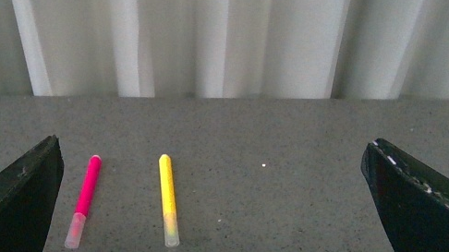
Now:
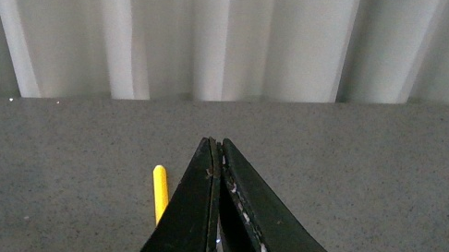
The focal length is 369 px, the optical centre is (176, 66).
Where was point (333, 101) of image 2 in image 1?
[327, 97]
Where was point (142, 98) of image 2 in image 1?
[148, 96]
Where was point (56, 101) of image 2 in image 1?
[67, 98]
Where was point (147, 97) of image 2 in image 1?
[152, 95]
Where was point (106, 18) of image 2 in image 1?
[114, 20]
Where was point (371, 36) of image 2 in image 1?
[363, 36]
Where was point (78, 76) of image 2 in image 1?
[88, 75]
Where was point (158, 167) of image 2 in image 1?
[164, 156]
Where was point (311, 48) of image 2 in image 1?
[306, 47]
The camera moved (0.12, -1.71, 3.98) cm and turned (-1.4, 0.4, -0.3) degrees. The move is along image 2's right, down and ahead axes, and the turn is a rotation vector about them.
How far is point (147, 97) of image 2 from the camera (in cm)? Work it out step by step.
Same point in image 1: (152, 95)
Lens distortion: small
With the camera's turn undone = (152, 95) rotated by (1.4, -0.4, 0.3) degrees = (149, 86)
Shift in y = 86 - 97 = -11 px
Pixels from centre = 86 - 66 = 20 px
Depth = (focal length * move down - pixels from centre * move ahead) / shift = (369 * (-1.71) - 20 * 3.98) / (-11) = (-630.99 - 79.6) / (-11) = -710.59 / (-11) = 64.6 cm
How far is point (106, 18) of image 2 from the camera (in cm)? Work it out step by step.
Same point in image 1: (114, 20)
Lens distortion: small
With the camera's turn undone = (114, 20) rotated by (1.4, -0.4, 0.3) degrees = (111, 10)
Shift in y = 10 - 18 = -8 px, too small to triangulate
Estimated depth ≈ 56.3 cm
